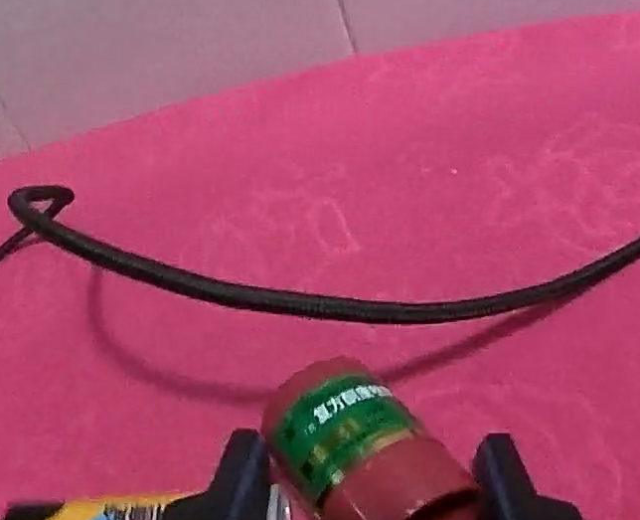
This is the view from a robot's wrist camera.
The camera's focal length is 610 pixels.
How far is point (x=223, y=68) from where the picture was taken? ~0.280 meters
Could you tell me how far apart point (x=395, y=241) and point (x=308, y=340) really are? ~0.040 meters
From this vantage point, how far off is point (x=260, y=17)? ~0.262 meters
